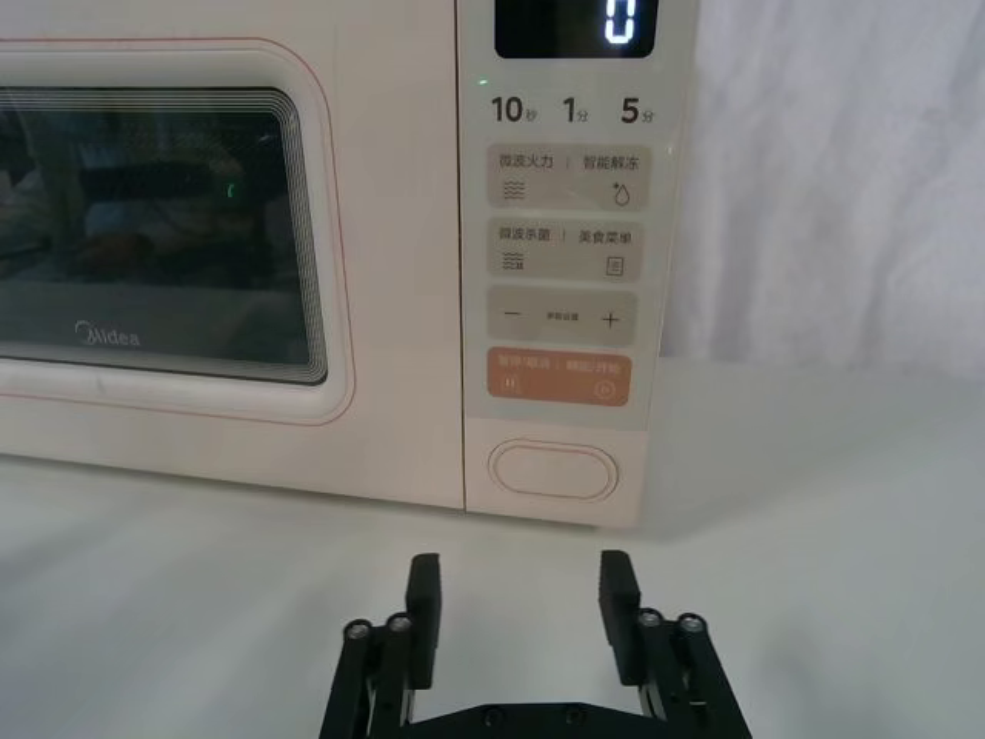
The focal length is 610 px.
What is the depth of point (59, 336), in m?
0.296
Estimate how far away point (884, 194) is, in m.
0.482
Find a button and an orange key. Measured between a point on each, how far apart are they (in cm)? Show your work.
Button: at (553, 473), depth ≈ 27.0 cm
Orange key: at (562, 377), depth ≈ 24.9 cm
Gap across the image ≈ 4.3 cm
Depth gap = 27.0 − 24.9 = 2.1 cm
Distance = √(gap across the image² + depth gap²) = √(4.3² + 2.1²) = 4.8 cm
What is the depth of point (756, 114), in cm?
47.5
